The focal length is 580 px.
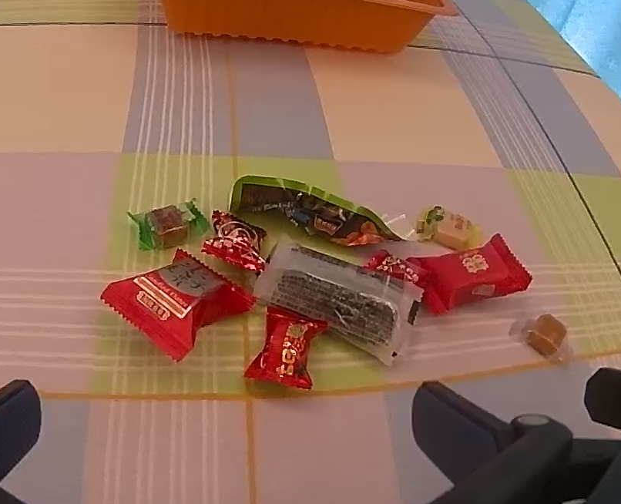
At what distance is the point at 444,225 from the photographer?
0.368 meters

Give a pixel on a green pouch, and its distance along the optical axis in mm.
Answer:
(303, 214), 334 mm

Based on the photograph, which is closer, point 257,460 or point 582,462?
point 582,462

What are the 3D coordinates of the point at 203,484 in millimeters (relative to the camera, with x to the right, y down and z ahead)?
(-46, 105, 242)

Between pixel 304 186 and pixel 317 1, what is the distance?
7.84 inches

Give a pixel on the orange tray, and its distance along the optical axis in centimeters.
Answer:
[288, 17], 44.9 centimeters

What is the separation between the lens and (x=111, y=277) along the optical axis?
300 millimetres

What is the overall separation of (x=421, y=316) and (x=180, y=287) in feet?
0.473

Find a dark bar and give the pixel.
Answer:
(340,298)

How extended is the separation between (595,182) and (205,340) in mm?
374

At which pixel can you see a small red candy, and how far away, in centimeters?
(288, 350), 27.7 centimeters

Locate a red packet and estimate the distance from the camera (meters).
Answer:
(178, 298), 0.259 meters

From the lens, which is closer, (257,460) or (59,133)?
(257,460)

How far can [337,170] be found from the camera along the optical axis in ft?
1.298

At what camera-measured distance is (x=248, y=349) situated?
29.2cm

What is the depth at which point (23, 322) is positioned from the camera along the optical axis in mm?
268

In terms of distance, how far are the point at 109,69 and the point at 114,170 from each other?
11.7 centimetres

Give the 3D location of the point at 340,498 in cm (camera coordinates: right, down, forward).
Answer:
(1.7, 11.5, 25.2)

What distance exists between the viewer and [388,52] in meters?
0.501

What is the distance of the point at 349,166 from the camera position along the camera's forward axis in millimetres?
402

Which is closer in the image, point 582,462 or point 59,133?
point 582,462

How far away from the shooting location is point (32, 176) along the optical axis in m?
0.331
